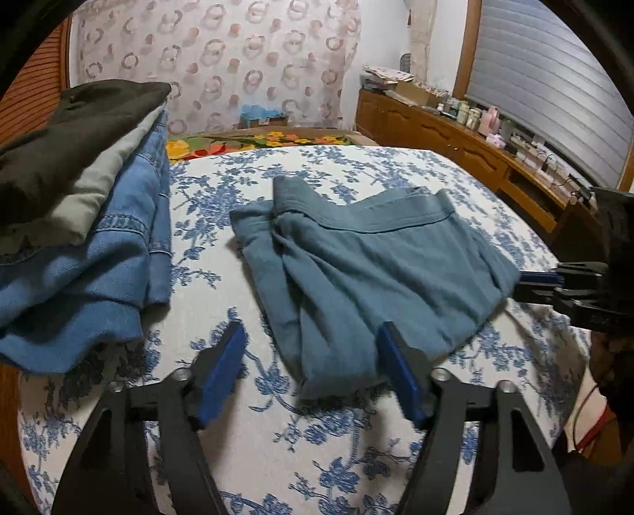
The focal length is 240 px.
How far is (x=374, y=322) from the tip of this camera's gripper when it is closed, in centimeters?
3.5

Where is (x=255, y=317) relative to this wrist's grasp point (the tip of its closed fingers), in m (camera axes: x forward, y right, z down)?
(0.026, -0.036, -0.001)

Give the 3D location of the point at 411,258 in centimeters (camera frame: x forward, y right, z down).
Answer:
(16.5, 7.2, -0.6)

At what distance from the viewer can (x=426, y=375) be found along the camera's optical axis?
7.5cm

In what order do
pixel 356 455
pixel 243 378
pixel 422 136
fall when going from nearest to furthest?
pixel 356 455
pixel 243 378
pixel 422 136

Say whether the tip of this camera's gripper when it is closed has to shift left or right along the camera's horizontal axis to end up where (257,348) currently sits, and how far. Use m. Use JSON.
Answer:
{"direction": "left", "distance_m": 0.032}

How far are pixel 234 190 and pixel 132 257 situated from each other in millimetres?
161

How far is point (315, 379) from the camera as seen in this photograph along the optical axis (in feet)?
0.364

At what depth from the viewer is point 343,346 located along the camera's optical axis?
0.117 metres

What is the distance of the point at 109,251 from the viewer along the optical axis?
101 mm

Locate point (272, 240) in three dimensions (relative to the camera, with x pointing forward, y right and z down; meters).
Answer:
(0.173, -0.027, -0.019)

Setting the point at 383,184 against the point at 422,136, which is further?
the point at 422,136

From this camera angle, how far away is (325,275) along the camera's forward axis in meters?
0.147

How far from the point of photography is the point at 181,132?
1.592m

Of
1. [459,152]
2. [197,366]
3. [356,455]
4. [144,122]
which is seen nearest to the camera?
[197,366]

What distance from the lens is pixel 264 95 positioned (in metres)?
1.634

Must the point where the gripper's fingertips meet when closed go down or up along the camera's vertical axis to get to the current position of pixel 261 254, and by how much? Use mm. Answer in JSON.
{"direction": "up", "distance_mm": 43}

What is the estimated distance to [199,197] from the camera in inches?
9.48

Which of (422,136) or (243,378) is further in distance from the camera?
(422,136)

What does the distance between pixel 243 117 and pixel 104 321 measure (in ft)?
6.666

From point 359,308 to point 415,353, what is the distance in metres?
0.051

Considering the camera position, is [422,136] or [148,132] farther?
[422,136]

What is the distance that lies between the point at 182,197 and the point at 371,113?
2200 mm

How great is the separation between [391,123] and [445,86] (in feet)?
2.178

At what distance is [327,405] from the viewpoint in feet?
0.404

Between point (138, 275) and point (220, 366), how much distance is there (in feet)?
0.278

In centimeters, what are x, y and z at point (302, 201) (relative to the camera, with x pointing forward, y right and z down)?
(17.3, -0.6, -4.7)
